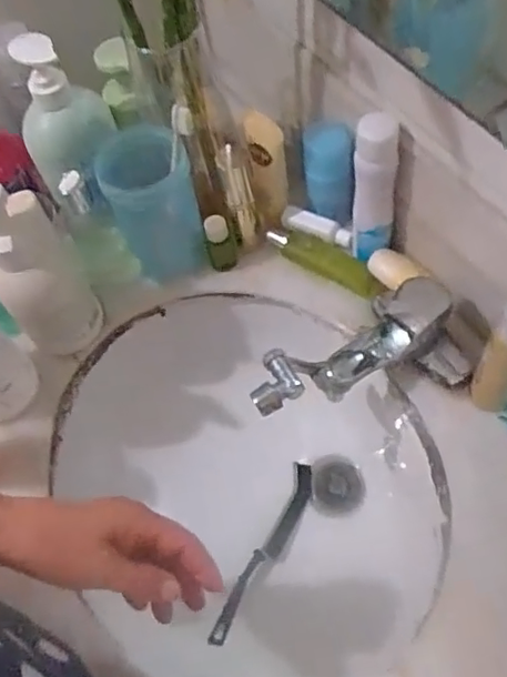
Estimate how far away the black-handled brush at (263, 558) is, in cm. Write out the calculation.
Edges: (311, 467), (218, 646)
Actual size across the line of sight ≈ 21.5 cm
Size in the image = √((311 − 218)² + (646 − 467)²) = 202 px
Focal length ≈ 650 px
Distance from the camera = focal length × actual size / size in the image = 650 × 21.5 / 202 = 69.2 cm
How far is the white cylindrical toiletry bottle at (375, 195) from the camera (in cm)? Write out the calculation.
Edges: (373, 112), (369, 259)
Actual size across the line of sight ≈ 13.4 cm
Size in the image = √((373 − 369)² + (259 − 112)²) = 147 px
Distance from the camera = focal length × actual size / size in the image = 650 × 13.4 / 147 = 59.3 cm
